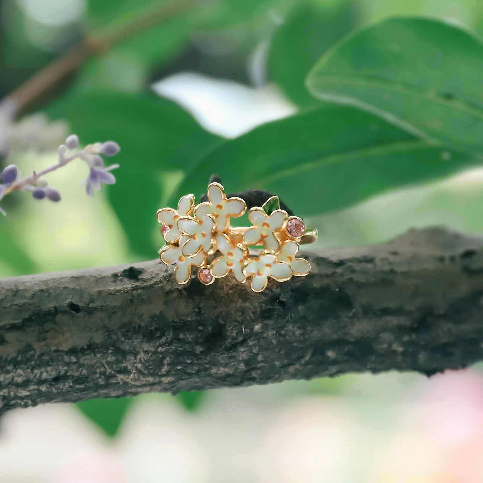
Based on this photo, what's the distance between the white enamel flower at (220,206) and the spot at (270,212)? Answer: The vector from the white enamel flower at (220,206) to the spot at (270,212) has a length of 0.3 inches.
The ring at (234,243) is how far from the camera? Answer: The camera sees the ring at (234,243) at a depth of 4.2 inches.
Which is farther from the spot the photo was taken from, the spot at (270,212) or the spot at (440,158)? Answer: In terms of distance to the camera, between the spot at (270,212) and the spot at (440,158) the larger belongs to the spot at (440,158).
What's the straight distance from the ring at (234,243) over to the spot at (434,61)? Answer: The distance of the ring at (234,243) from the spot at (434,61) is about 1.7 inches.
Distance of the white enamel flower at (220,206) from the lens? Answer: The estimated depth of the white enamel flower at (220,206) from the camera is 4.1 inches.
